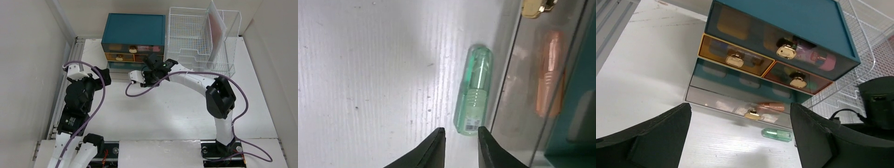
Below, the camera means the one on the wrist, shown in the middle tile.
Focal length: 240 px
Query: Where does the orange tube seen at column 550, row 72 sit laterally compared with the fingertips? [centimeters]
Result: Maybe 8.6 cm right.
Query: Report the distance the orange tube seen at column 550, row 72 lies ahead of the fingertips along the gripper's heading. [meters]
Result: 0.093 m forward.
